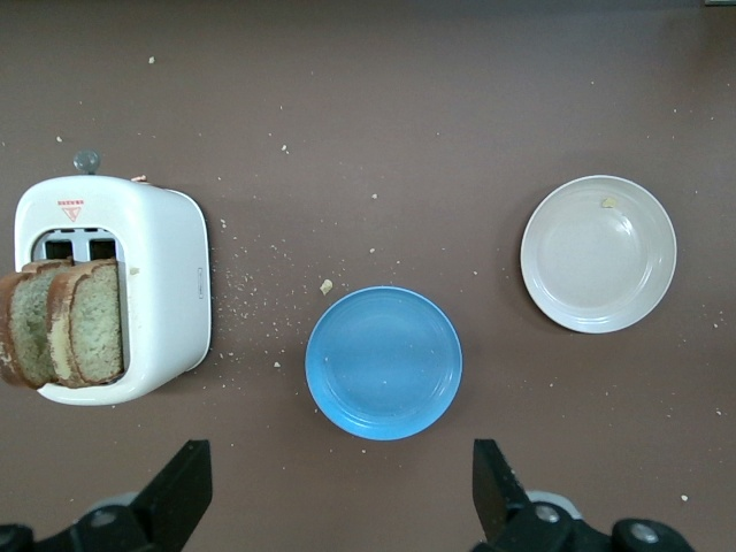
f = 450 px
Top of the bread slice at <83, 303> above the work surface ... 9.3in.
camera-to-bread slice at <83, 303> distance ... 14.5in.
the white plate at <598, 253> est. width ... 7.7in.
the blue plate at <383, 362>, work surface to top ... 0.7in.
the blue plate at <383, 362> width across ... 7.8in.
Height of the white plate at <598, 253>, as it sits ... 0.7in.
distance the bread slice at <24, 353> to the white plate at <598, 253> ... 24.5in.
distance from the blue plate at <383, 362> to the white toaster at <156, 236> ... 12.2in.
